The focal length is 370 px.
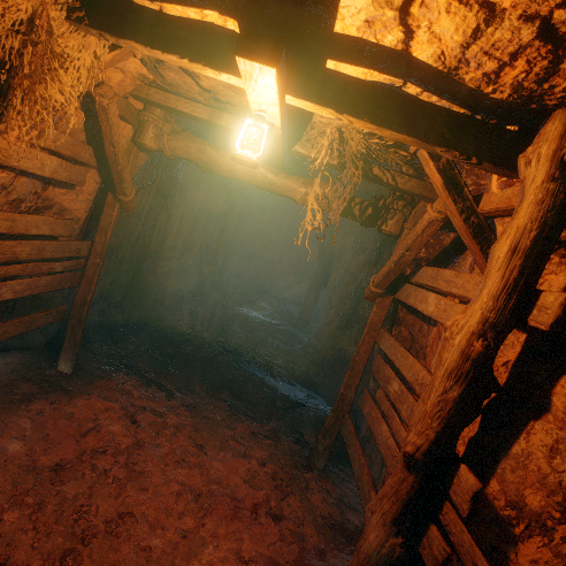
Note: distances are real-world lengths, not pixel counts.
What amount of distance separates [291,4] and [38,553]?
4527 mm

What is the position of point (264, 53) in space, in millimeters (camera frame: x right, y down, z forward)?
(-121, -1387, 2233)

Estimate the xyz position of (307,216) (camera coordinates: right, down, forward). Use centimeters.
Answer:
(27, -75, 424)

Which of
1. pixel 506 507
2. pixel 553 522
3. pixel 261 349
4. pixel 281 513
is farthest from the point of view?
pixel 261 349

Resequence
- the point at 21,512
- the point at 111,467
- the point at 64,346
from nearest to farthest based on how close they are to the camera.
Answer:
the point at 21,512
the point at 111,467
the point at 64,346

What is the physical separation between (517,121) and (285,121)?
6.20ft

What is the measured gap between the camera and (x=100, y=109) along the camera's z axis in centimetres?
402

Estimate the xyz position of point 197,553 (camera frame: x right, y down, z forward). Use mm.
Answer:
(-835, 2619, 3488)

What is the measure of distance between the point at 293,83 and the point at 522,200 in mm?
1802

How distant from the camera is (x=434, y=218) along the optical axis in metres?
3.89

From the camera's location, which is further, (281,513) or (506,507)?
(281,513)

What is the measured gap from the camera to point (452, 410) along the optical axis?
8.67ft

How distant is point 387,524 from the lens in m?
2.79

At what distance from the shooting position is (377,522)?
112 inches

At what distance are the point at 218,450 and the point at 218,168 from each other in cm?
402

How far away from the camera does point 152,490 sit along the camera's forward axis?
3.95 meters

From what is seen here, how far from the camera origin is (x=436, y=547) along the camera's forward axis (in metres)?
2.55

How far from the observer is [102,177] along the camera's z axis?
5.14m

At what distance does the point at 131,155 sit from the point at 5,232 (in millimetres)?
2136

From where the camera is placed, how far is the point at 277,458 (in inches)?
206

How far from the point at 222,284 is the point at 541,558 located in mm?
15666

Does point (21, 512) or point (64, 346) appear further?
point (64, 346)

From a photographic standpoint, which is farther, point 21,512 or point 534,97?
point 21,512
